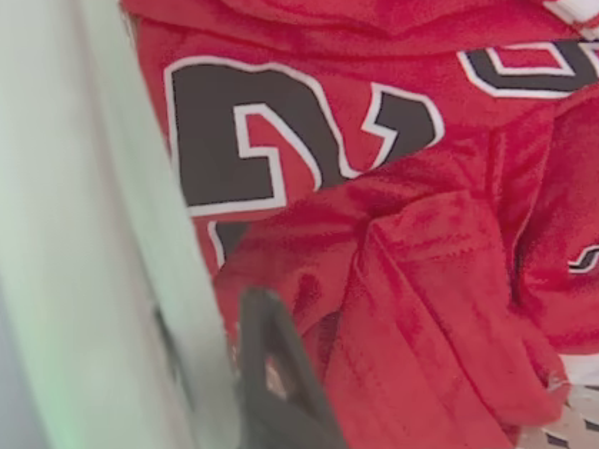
<question>What distance separates the spot at (205, 86) from the camera?
a) 0.215 metres
b) 0.380 metres
c) 0.121 metres</question>
<answer>a)</answer>
<question>I want to know how far the spot at (459, 296) is from the camera.
a) 0.820 metres
b) 0.429 metres
c) 0.117 metres
d) 0.224 metres</question>
<answer>d)</answer>
<question>How much distance separates the camera from the spot at (528, 115)?
a) 0.997 metres
b) 0.484 metres
c) 0.114 metres
d) 0.234 metres</question>
<answer>d)</answer>
